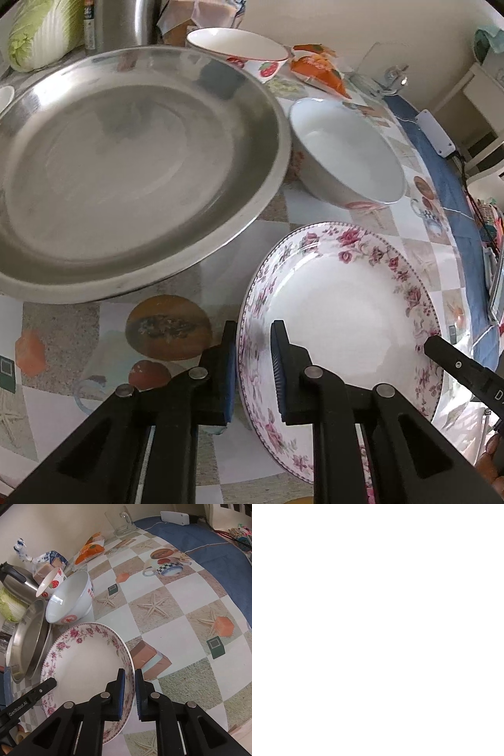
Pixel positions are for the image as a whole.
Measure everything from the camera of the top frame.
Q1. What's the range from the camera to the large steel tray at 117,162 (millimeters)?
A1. 132 millimeters

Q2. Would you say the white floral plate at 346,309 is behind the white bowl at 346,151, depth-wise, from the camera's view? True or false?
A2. false

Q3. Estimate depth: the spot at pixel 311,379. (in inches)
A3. 2.9 inches

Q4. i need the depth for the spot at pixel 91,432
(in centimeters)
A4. 4.2 centimeters

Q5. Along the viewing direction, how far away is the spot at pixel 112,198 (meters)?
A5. 0.121 meters

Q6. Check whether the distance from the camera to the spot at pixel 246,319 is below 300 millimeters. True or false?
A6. true

